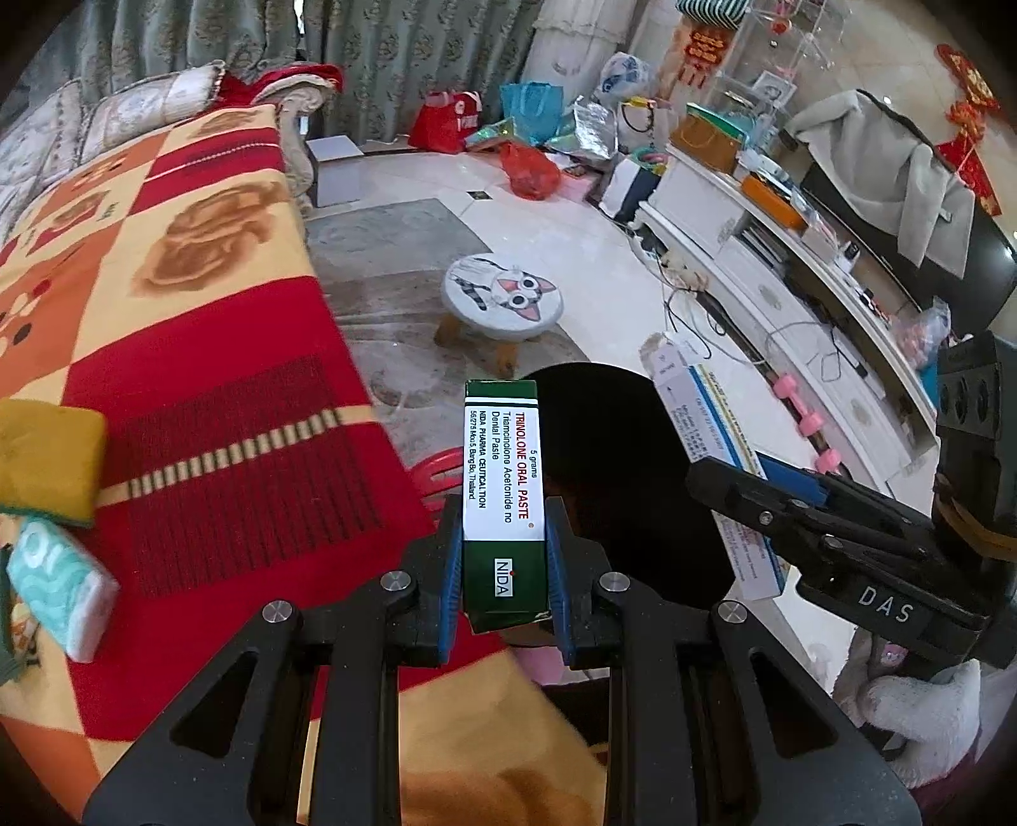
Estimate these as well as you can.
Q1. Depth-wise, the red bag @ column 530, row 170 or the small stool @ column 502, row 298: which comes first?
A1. The small stool.

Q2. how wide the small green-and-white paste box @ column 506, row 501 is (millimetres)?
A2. ~24 millimetres.

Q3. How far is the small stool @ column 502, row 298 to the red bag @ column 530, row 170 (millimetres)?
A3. ~1058 millimetres.

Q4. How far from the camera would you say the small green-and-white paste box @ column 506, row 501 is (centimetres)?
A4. ~10.9 centimetres.

